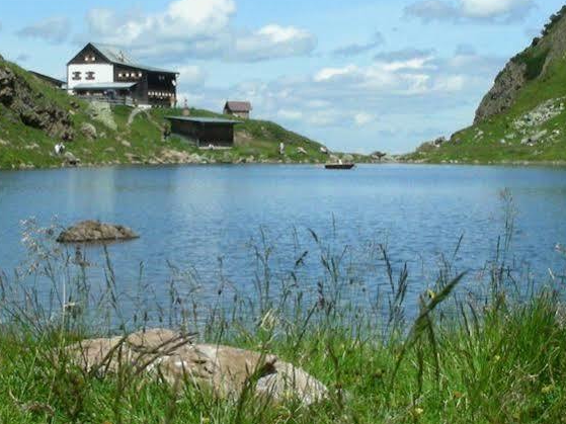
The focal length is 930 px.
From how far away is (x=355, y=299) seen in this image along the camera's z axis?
17.7 metres

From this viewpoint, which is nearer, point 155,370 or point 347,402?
point 347,402

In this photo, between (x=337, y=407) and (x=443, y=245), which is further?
(x=443, y=245)

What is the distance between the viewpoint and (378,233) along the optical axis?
40901mm

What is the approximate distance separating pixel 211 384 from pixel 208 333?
11.4ft

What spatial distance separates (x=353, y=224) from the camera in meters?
45.7

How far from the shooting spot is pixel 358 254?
97.6 ft

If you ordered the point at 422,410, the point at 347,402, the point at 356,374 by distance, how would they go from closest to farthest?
the point at 347,402 → the point at 422,410 → the point at 356,374

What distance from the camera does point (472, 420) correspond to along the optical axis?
597 centimetres

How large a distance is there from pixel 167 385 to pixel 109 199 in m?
60.4

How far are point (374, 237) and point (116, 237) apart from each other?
1145 cm

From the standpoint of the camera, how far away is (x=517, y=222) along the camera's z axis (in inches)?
1929

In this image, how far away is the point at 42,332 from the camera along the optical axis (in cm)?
813

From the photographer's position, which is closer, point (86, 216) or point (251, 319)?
point (251, 319)

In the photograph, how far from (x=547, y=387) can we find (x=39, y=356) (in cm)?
444

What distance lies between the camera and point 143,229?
151ft

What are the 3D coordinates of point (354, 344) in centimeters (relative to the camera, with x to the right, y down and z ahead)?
(74, 138, 985)

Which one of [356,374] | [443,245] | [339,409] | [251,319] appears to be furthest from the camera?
[443,245]

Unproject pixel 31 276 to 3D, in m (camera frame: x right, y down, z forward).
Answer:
(-6.76, 1.76, 24.68)

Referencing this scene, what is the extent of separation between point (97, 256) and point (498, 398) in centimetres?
2755

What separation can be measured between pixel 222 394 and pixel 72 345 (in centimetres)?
182

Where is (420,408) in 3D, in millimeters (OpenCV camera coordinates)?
(989, 1422, 6936)

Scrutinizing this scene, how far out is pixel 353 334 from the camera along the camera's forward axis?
12806 millimetres
